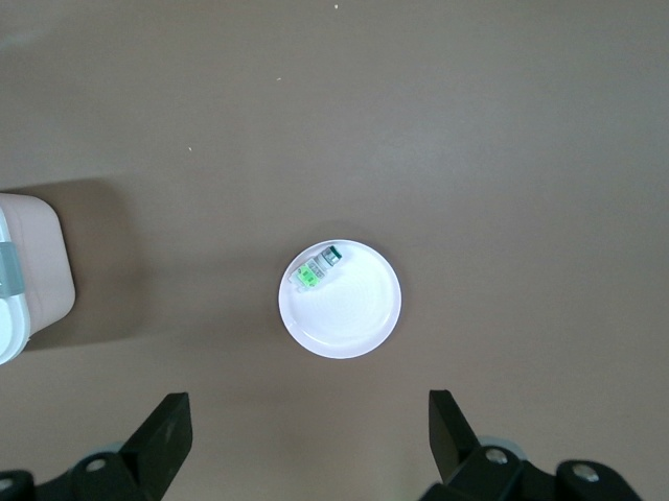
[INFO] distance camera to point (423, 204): 602 millimeters
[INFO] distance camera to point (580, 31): 562 millimeters
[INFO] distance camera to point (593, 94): 573 millimeters
